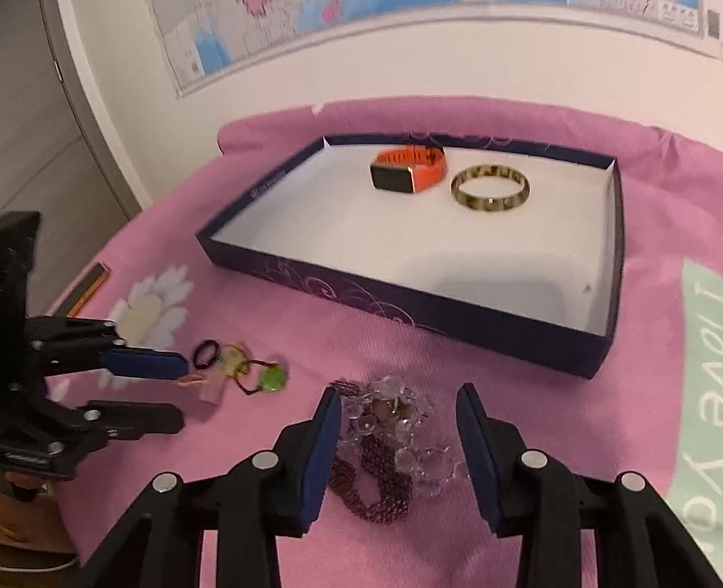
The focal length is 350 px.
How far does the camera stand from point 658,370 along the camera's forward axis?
0.117m

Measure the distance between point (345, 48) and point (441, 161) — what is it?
248 mm

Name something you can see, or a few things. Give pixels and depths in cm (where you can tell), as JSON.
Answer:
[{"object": "pink flowered cloth", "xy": [674, 237], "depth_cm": 16.5}, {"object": "orange watch", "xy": [408, 166], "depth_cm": 25.6}, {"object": "black ring", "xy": [206, 353]}, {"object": "navy tray", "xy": [394, 304], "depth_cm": 17.2}, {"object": "mottled bangle", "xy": [490, 189]}]

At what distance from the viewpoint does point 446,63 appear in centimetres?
30.9

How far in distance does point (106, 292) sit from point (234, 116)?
429 millimetres

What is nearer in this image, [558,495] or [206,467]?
[558,495]

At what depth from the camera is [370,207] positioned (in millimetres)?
272

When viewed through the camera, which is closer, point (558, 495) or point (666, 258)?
point (558, 495)

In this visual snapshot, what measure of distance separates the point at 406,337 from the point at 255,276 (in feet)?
0.439

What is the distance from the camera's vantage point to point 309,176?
347mm

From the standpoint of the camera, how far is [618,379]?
12.3 centimetres

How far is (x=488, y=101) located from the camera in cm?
30.5

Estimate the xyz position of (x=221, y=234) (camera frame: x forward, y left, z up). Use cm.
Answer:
(28.4, 12.5, 5.3)

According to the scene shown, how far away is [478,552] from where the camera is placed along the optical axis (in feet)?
0.312

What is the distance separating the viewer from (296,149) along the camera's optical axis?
1.513 ft

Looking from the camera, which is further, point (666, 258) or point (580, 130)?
point (580, 130)

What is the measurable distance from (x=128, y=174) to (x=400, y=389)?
1522 mm

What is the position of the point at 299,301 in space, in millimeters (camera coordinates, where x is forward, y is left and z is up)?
(220, 40, -4)
